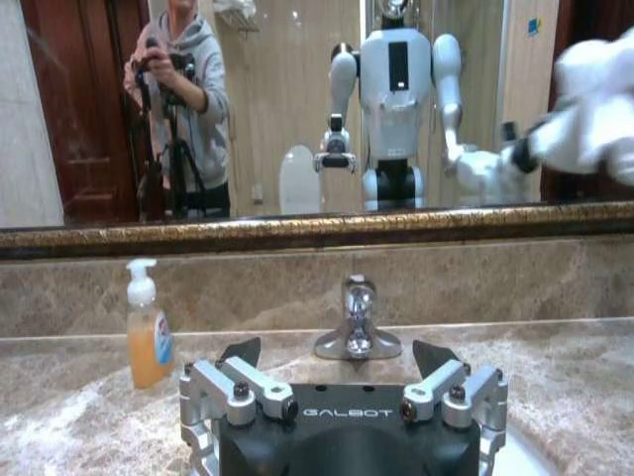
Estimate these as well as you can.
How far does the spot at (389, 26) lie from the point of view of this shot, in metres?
about 1.175 metres

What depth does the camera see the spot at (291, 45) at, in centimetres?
about 260.2 centimetres

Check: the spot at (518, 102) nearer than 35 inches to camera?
no

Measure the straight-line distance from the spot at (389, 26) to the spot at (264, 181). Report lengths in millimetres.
about 1796 millimetres

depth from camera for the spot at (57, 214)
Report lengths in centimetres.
about 108.6 centimetres

